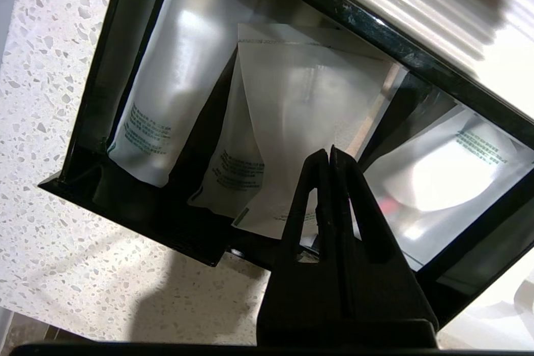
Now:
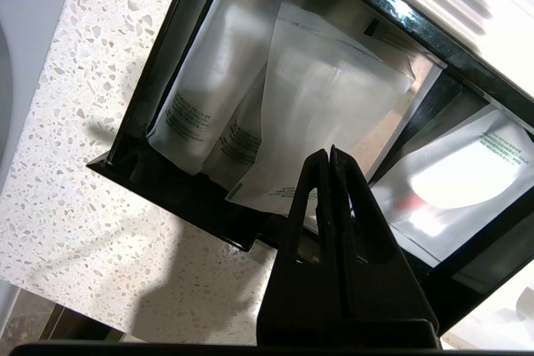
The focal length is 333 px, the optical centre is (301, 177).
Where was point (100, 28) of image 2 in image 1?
[53, 38]
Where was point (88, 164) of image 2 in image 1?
[41, 183]
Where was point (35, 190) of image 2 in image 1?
[2, 208]
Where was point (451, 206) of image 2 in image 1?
[431, 209]
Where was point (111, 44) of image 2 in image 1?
[66, 54]
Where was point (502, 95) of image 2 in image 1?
[466, 96]
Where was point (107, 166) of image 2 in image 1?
[60, 185]
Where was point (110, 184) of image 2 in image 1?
hidden
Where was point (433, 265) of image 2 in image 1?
[416, 269]
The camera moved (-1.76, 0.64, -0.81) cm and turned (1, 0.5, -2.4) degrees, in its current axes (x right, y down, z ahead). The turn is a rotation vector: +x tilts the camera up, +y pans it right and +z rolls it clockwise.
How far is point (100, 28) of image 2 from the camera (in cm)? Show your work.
Match in image 1: (53, 38)
Lens distortion: small
Without the rotation = (53, 38) rotated by (-1, -0.5, 2.4) degrees = (56, 34)
Shift in x = 56 - 100 = -44 px
Pixels from centre = 56 - 301 = -245 px
Depth = (focal length * move right - pixels from centre * move ahead) / shift = (333 * (-1.76) - (-245) * (-0.81)) / (-44) = (-586.08 - 198.45) / (-44) = -784.53 / (-44) = 17.8 cm
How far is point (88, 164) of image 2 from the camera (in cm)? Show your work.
Match in image 1: (41, 183)
Lens distortion: small
Without the rotation = (41, 183) rotated by (-1, -0.5, 2.4) degrees = (36, 178)
Shift in x = 36 - 88 = -52 px
Pixels from centre = 36 - 301 = -265 px
Depth = (focal length * move right - pixels from centre * move ahead) / shift = (333 * (-1.76) - (-265) * (-0.81)) / (-52) = (-586.08 - 214.65) / (-52) = -800.73 / (-52) = 15.4 cm
